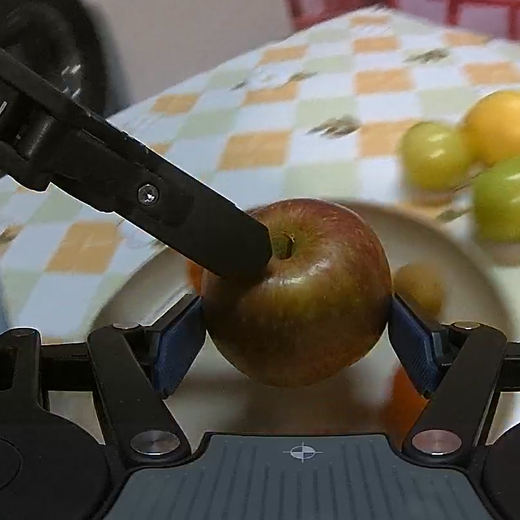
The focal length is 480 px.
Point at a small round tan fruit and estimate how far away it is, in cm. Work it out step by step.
Location: (427, 287)
Edge pixels: (398, 269), (443, 299)
Span in the image = sqrt((443 - 398)^2 + (299 - 269)^2) = 54 px
Real span: about 2.5 cm
Distance = focal length * real span / span in the image = 480 * 2.5 / 54 = 22.2 cm
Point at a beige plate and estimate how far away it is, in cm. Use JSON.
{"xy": [214, 397], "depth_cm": 20.3}
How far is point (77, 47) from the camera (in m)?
1.147
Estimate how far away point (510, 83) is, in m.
0.408
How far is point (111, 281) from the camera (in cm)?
28.7
